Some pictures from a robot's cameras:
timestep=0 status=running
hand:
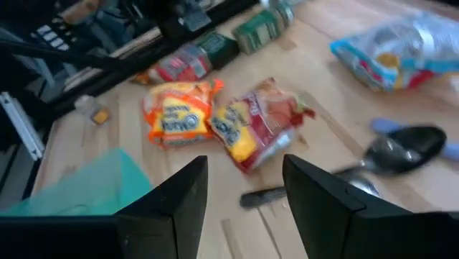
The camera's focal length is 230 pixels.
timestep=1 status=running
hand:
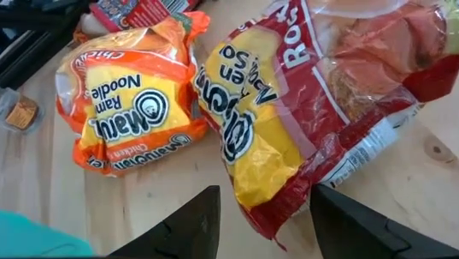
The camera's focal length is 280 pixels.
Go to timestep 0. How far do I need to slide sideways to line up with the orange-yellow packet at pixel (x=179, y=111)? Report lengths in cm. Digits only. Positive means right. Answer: -8
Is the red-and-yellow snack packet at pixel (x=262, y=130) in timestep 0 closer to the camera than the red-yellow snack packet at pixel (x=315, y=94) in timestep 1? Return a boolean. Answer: False
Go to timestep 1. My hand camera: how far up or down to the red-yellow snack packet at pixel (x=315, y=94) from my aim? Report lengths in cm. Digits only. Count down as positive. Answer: -4
